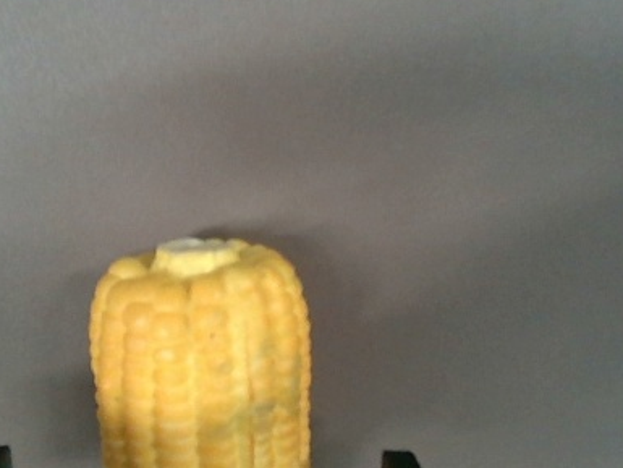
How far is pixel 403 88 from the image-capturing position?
161 mm

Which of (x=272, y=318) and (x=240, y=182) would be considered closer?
(x=272, y=318)

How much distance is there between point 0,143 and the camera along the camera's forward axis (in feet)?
0.496

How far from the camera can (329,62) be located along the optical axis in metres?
0.157

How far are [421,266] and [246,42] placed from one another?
0.245 ft

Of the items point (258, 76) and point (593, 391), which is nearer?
point (258, 76)

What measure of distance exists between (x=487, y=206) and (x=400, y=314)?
37mm

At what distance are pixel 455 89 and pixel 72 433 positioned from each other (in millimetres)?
141

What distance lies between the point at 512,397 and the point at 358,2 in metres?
0.118

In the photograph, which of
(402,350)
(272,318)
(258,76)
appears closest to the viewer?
(272,318)

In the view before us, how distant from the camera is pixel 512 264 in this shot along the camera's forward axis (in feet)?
0.580

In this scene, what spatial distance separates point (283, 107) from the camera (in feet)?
0.520

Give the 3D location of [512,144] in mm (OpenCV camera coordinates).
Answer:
(51, -23, 168)

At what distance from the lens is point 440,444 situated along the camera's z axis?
0.189m

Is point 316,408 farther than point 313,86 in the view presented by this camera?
Yes

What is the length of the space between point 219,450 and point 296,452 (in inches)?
0.83

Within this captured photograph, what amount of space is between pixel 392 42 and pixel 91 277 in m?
0.099

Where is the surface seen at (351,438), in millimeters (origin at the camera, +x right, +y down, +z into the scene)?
(11, 60, 185)

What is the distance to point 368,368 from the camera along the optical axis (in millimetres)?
180

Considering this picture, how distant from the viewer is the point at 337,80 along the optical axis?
0.158 m

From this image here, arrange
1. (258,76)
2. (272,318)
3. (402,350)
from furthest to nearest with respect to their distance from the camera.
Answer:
(402,350) → (258,76) → (272,318)

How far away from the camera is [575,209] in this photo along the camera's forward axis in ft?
0.574

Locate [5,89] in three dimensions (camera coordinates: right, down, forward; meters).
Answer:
(-0.076, -0.036, 0.148)
